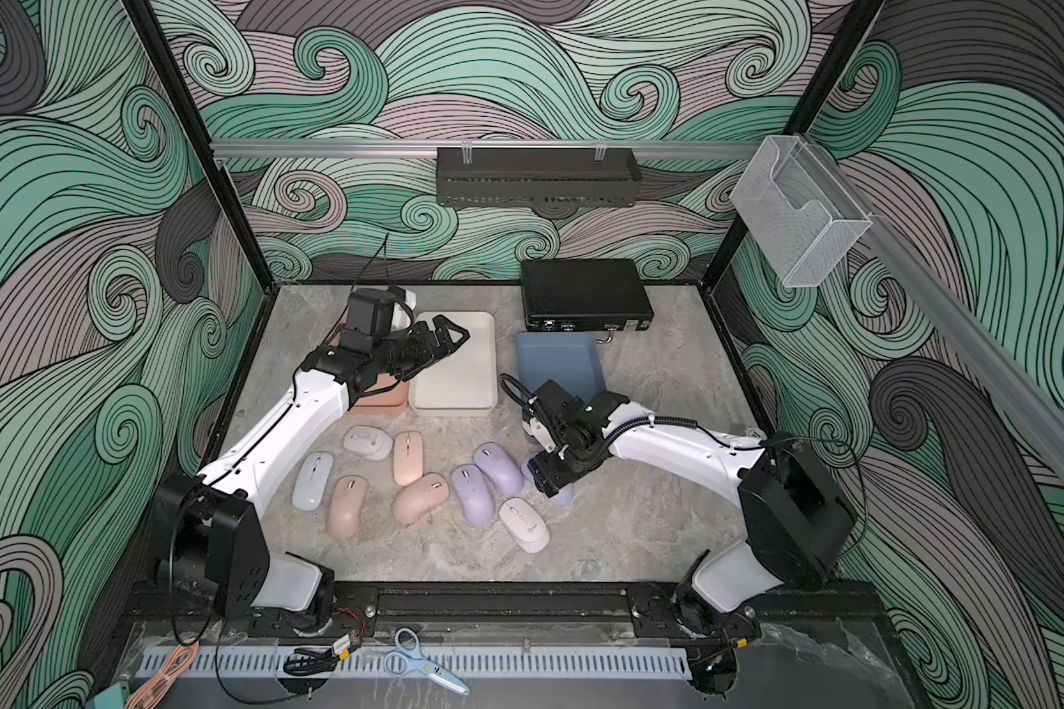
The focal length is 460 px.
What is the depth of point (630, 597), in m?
0.768
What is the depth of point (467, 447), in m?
0.941
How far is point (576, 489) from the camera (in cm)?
88.4
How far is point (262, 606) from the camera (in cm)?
53.7
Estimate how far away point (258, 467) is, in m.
0.457
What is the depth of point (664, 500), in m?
0.869
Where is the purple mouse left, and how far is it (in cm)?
(478, 505), 84.5 cm
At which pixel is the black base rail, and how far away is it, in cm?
(495, 609), 76.4 cm
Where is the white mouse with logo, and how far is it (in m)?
(521, 521), 0.821 m
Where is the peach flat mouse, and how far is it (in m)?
(408, 445), 0.918 m
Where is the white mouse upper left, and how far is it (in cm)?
(374, 443), 91.1 cm
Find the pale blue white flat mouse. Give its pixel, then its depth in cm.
(308, 492), 86.9 cm
